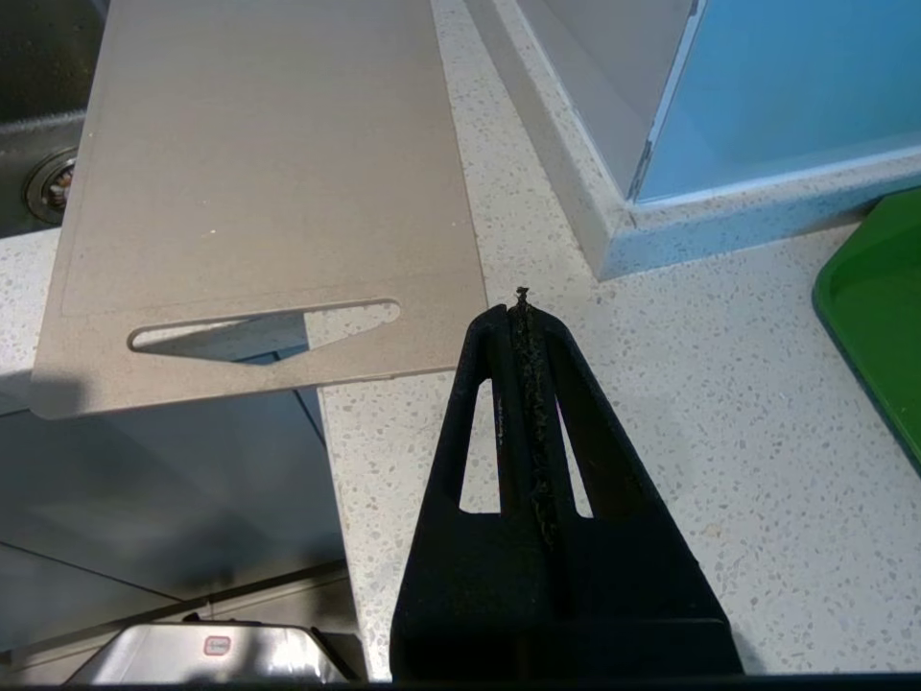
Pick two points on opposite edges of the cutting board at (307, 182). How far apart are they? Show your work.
Real span ≈ 25.7 cm
Endpoints: (66, 212), (460, 164)
Span in the image = √((460 − 66)² + (212 − 164)²) = 397 px
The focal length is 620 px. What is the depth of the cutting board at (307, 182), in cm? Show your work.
Distance from the camera = focal length × real span ÷ span in the image = 620 × 25.7 ÷ 397 = 40.1 cm
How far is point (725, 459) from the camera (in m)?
0.31
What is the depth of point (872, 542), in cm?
29.2
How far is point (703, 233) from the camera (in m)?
0.35
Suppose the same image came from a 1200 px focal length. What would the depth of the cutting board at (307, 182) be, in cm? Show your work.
Distance from the camera = focal length × real span ÷ span in the image = 1200 × 25.7 ÷ 397 = 77.7 cm
